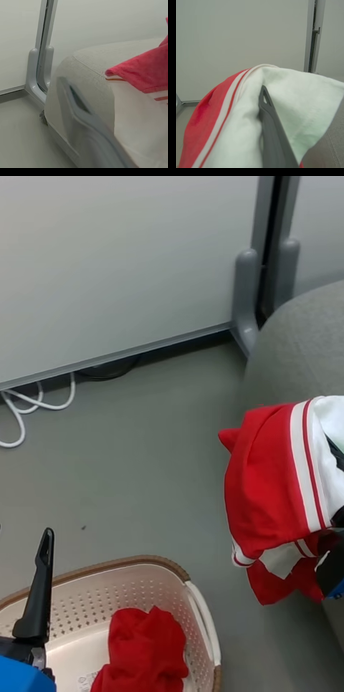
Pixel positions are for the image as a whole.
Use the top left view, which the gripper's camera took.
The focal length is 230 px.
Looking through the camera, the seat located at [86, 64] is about 58.7 centimetres away.
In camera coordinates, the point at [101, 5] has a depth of 97.4 centimetres.
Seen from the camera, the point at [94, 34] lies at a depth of 104.0 centimetres.
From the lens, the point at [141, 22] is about 124.3 centimetres away.
